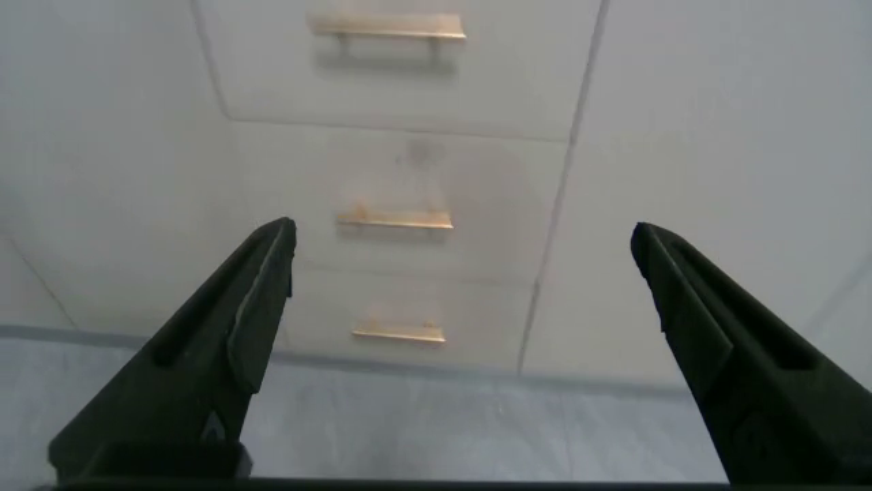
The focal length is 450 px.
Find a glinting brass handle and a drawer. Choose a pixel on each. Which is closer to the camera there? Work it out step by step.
Glinting brass handle: at (433, 220), depth ≈ 58.7 cm
Drawer: at (492, 86), depth ≈ 47.2 cm
Compare the depths: 47.2 < 58.7
Closer to the camera: drawer
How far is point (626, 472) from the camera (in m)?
0.713
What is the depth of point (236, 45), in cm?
46.0
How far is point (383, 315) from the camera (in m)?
0.730
